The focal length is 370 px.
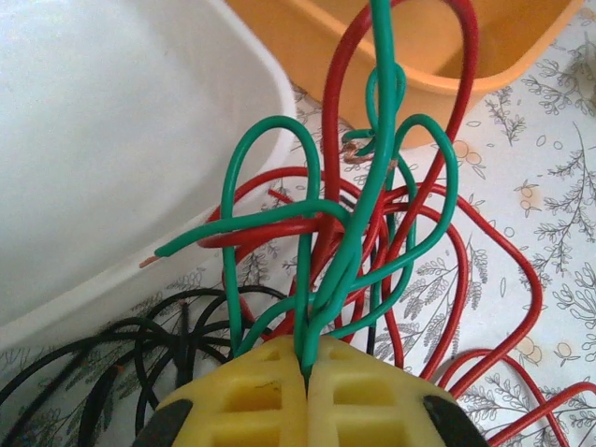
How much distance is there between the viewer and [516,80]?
250 mm

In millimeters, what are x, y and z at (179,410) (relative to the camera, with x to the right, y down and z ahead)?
(-20, 32, 62)

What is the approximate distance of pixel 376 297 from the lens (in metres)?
0.126

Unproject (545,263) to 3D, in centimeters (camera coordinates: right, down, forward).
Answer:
(13.5, 2.2, 19.6)

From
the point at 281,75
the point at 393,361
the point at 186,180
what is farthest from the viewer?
the point at 186,180

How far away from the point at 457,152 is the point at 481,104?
0.152ft

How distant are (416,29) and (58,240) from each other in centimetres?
25.5

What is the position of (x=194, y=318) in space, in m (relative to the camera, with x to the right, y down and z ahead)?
(-0.047, 0.043, 0.165)

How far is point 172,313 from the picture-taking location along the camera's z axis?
0.543 feet

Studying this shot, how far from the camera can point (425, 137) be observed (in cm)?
20.4

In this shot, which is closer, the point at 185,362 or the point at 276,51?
the point at 185,362

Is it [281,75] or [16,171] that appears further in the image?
[16,171]

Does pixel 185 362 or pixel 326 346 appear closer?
pixel 326 346

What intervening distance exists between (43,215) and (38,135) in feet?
0.157

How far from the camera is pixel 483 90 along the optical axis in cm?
15.4

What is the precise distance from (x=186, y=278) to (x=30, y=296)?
6.6 centimetres

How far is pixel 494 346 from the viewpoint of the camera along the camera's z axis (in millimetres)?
175

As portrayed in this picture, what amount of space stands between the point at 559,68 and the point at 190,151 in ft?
0.869

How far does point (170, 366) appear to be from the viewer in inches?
6.17

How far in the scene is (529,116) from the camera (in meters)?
0.238

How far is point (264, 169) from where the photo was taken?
4.87 inches

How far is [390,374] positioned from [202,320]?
111mm

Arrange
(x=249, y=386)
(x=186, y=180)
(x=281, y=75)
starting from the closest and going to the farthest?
(x=249, y=386) < (x=281, y=75) < (x=186, y=180)
